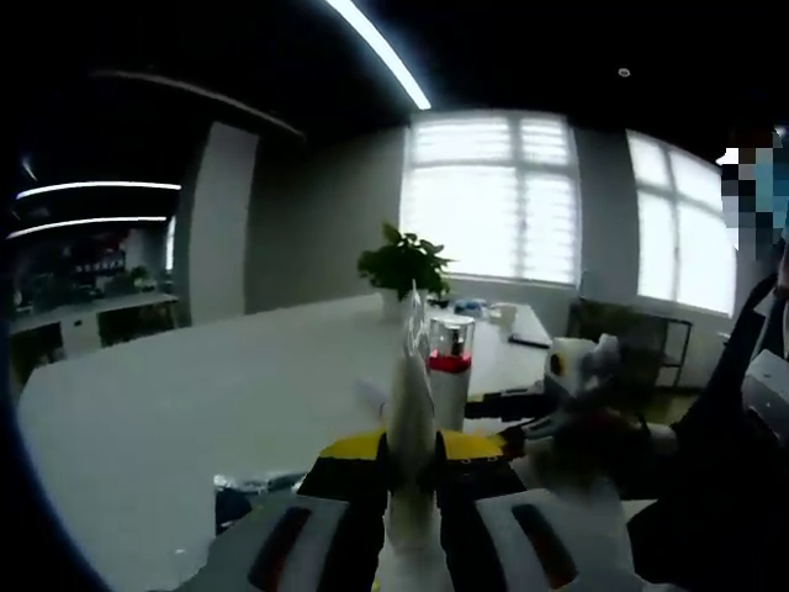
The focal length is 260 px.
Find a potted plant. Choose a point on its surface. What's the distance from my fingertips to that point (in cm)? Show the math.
Where the fingertips would meet: pixel (402, 412), depth: about 12.4 cm
Potted plant: pixel (407, 262), depth: about 95.6 cm
Forward = object depth - fingertip depth = 95.6 - 12.4 = 83.2 cm
Right of the fingertips: about 0.3 cm
Down from the fingertips: about -23.2 cm
Distance = sqrt(forward^2 + right^2 + down^2) = sqrt(83.2^2 + 0.3^2 + (-23.2)^2) = 86.4 cm
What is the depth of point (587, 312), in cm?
174.9
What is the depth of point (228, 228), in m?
2.173
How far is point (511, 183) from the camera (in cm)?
210.5
